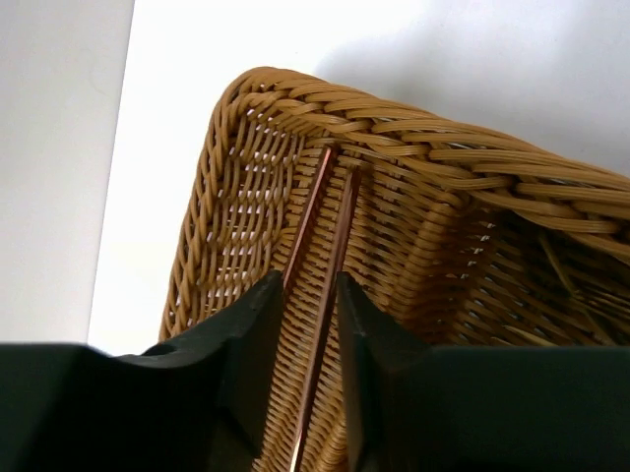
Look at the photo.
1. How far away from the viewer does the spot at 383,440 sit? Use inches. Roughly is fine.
2 in
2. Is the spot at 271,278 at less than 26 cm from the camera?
yes
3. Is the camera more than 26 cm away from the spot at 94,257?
yes
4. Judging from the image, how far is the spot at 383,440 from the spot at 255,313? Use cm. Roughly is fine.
5 cm
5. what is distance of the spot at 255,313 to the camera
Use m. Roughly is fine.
0.10 m
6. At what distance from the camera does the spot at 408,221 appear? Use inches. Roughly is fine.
7 in
